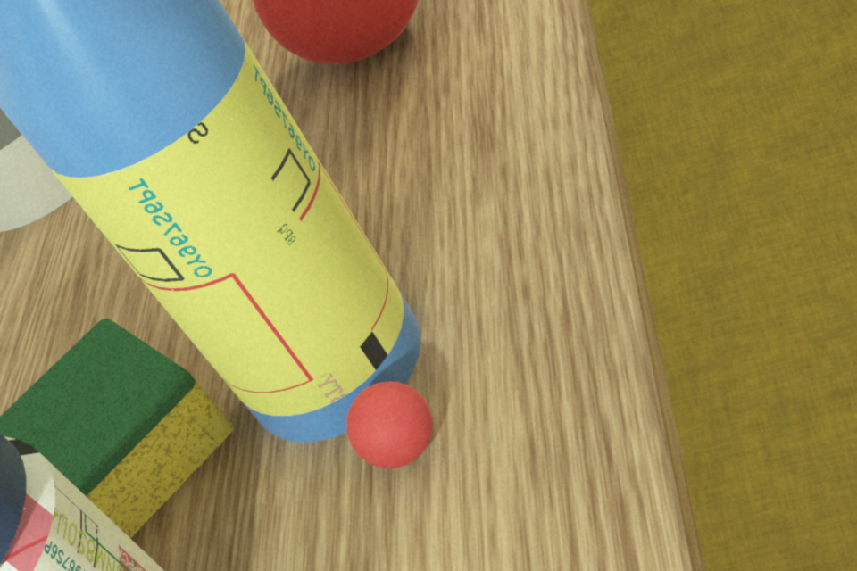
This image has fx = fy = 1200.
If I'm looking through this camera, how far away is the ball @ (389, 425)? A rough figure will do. 0.36 meters, roughly.
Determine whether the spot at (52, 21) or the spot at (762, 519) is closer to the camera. The spot at (52, 21), I think.
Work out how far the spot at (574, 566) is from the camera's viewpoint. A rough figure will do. About 0.33 meters from the camera.
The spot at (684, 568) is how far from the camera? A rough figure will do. Roughly 0.31 meters.
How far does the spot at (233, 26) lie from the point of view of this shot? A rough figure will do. It's roughly 0.33 meters from the lens.
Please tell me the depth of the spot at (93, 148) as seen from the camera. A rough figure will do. 0.31 meters, roughly.
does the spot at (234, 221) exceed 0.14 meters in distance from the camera yes
